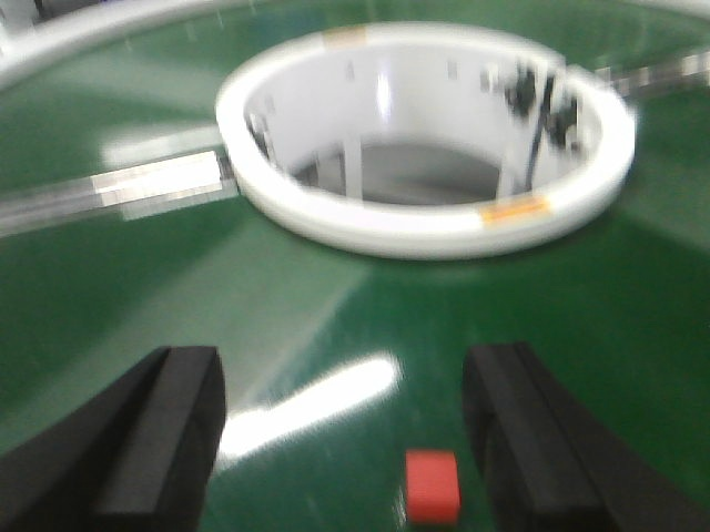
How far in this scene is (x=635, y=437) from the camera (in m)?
0.445

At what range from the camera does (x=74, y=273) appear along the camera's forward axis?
0.627 metres

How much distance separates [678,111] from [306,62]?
0.626m

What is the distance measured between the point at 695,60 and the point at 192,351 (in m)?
1.153

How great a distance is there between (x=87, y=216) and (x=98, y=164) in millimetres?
133

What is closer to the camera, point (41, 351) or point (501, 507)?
point (501, 507)

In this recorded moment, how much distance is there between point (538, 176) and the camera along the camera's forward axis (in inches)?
37.69

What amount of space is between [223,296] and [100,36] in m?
0.951

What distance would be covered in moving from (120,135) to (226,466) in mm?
618

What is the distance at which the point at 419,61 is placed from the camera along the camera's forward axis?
42.35 inches

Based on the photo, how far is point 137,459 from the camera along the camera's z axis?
0.296 ft

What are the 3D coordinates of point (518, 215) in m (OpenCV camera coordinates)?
(0.195, -0.030, 0.605)

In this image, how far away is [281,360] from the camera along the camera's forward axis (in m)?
0.518

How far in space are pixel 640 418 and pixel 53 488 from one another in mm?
491

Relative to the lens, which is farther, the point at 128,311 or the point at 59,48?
the point at 59,48

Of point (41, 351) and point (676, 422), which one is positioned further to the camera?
point (41, 351)

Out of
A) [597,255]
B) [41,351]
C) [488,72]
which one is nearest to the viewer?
[41,351]

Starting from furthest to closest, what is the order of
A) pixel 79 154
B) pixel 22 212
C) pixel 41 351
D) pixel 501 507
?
pixel 79 154 > pixel 22 212 > pixel 41 351 > pixel 501 507

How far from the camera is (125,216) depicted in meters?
0.706

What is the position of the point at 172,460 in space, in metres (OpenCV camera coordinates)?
(-0.028, 0.036, 0.091)

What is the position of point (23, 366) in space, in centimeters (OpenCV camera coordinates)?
(-30.3, 11.8, 52.9)

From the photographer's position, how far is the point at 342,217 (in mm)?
617

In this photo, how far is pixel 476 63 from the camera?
1020mm
